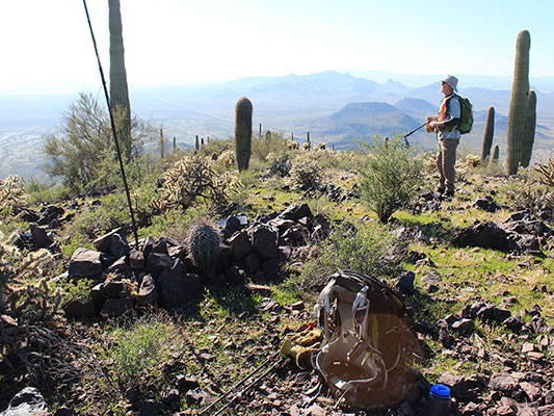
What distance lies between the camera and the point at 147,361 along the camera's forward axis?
345 centimetres

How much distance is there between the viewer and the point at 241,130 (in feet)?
55.6

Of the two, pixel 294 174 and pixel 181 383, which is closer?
pixel 181 383

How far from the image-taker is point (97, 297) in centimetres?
457

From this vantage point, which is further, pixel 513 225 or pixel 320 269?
pixel 513 225

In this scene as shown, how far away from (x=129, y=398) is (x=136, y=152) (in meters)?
15.0

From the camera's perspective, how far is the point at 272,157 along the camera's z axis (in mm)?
17924

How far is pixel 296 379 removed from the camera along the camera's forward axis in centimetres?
344

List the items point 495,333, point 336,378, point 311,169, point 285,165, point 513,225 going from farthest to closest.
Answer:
1. point 285,165
2. point 311,169
3. point 513,225
4. point 495,333
5. point 336,378

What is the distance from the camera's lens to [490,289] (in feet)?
15.0

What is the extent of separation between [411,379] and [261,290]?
2.33m

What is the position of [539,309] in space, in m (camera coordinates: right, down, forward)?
(2.64, 1.02, 4.02)

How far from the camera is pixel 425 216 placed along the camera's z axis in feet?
25.1

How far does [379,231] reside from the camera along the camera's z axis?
5.48m

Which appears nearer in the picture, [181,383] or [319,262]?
[181,383]

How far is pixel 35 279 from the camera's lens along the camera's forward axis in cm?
426

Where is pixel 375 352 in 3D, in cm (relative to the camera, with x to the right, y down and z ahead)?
(74, 108, 302)

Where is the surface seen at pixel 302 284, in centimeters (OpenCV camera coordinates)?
(31, 92, 486)

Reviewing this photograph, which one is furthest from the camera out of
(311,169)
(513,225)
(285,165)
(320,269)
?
(285,165)

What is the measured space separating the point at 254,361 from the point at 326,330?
2.89 feet

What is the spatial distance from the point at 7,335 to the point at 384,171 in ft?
19.8

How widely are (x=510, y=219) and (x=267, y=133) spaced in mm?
20464

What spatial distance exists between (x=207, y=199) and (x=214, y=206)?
17.7 inches
